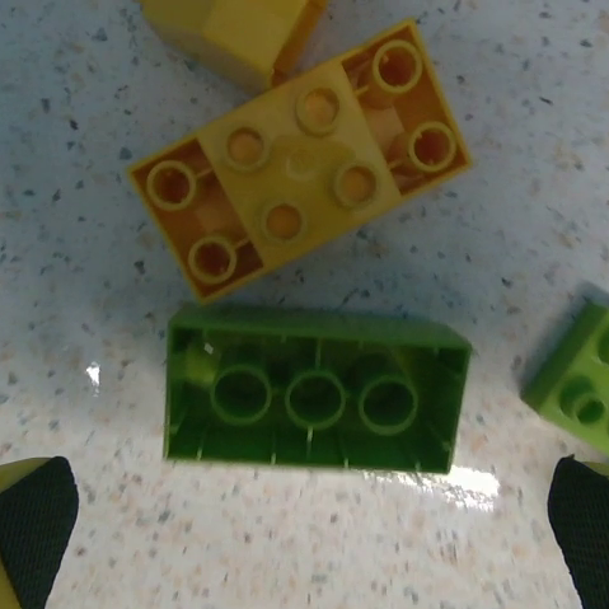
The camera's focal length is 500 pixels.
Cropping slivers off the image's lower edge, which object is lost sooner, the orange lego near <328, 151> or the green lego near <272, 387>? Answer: the green lego
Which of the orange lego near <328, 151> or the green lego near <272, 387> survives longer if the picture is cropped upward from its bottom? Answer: the orange lego
